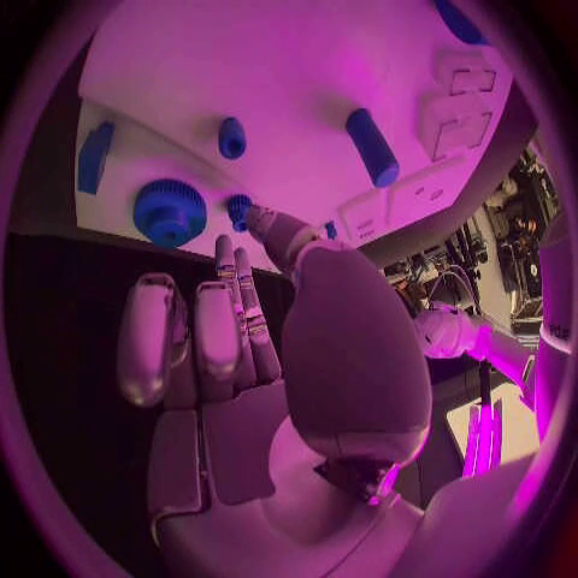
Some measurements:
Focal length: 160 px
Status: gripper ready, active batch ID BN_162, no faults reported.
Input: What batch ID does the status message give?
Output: The active batch ID is BN_162.
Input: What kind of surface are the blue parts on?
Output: A pale, flat board or panel
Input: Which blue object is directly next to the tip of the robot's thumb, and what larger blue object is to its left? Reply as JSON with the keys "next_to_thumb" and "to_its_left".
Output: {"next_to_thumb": "small blue gear", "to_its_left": "large blue gear"}
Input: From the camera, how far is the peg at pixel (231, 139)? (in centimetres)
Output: It's 5.8 cm away.
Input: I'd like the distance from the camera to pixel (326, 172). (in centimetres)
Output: About 11.5 cm from the camera.
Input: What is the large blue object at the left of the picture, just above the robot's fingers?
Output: It is a blue toothed gear.
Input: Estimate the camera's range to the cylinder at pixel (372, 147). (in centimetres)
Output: Its depth is about 6.4 cm.
